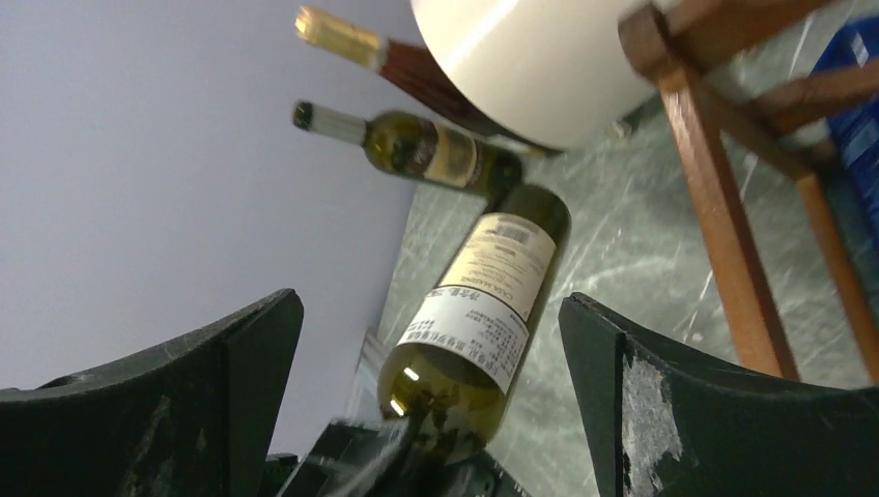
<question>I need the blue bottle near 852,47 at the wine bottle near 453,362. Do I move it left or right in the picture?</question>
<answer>left</answer>
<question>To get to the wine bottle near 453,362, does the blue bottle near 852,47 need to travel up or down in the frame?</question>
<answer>down</answer>
